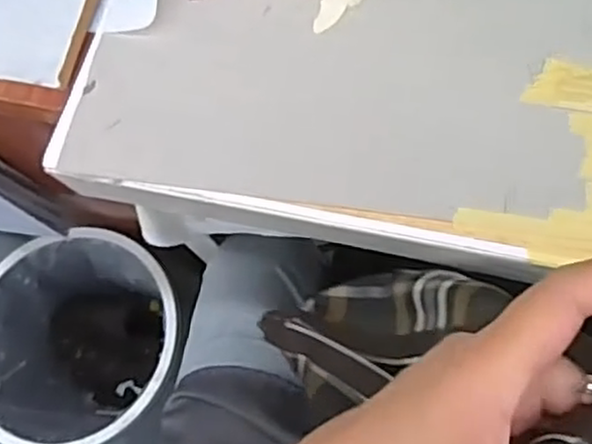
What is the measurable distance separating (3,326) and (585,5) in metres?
0.807

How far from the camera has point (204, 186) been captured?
44.0cm

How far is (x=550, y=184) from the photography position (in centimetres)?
40.9

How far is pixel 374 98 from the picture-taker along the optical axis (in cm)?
44.7

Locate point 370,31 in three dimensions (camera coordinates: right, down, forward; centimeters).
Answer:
(5.1, -13.0, 45.5)

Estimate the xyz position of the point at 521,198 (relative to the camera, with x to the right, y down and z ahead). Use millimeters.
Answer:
(137, -14, 411)

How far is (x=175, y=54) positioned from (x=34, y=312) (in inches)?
25.41

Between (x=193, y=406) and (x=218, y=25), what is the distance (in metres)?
0.326

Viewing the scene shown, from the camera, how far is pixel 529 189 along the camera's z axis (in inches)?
16.19

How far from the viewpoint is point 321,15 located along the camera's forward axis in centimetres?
46.0

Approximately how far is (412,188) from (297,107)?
9.2 cm

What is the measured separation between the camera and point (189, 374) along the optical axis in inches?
24.67

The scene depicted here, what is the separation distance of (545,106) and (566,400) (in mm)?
250

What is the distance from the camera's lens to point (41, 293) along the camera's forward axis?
982 millimetres

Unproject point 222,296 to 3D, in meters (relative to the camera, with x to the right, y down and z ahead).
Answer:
(-0.065, 0.066, 0.666)

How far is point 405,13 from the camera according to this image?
455mm

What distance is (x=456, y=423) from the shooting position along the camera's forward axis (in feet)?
0.687

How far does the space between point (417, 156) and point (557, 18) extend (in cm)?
13.6
